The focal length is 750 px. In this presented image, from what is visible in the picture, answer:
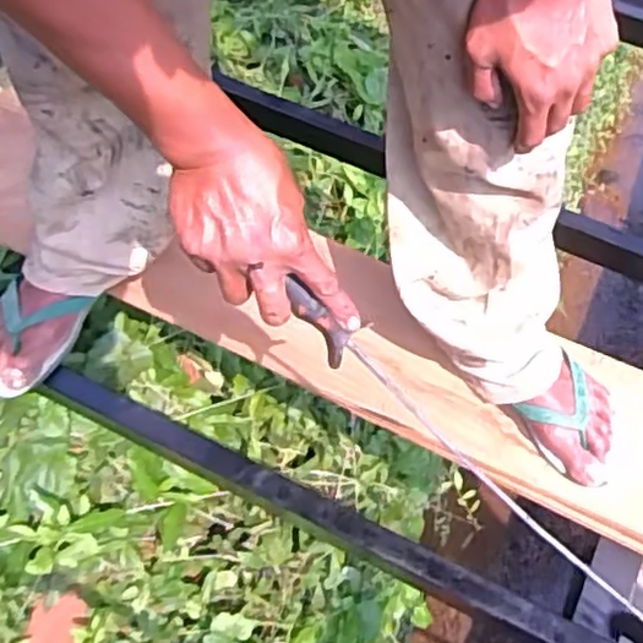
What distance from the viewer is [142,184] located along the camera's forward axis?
33.04 inches

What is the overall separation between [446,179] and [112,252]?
0.410 metres

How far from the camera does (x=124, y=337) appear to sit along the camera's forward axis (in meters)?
1.188

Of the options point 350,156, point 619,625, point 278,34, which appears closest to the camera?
point 619,625

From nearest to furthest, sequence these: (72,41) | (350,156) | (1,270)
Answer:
(72,41), (350,156), (1,270)

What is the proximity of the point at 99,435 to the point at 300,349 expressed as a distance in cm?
33.9

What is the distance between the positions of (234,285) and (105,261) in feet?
1.241

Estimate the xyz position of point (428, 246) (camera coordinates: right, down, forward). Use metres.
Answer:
(0.113, -0.078, 0.764)

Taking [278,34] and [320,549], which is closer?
[320,549]

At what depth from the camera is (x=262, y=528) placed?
1301mm

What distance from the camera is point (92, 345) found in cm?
116.4

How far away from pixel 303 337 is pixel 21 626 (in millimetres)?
589

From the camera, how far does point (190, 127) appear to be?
0.503 meters

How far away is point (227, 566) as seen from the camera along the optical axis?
4.198 ft

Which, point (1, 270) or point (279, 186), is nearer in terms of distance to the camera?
point (279, 186)

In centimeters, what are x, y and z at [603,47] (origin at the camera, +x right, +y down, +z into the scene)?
(20.2, -19.7, 49.8)

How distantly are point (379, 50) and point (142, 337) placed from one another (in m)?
0.895

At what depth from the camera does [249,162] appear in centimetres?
52.5

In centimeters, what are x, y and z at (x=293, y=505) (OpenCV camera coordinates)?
(-2.2, 19.0, 82.0)

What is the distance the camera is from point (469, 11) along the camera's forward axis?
50.7 cm

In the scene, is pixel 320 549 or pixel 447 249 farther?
pixel 320 549

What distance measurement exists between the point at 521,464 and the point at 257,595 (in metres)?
0.620

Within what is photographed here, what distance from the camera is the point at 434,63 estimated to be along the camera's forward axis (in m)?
0.571
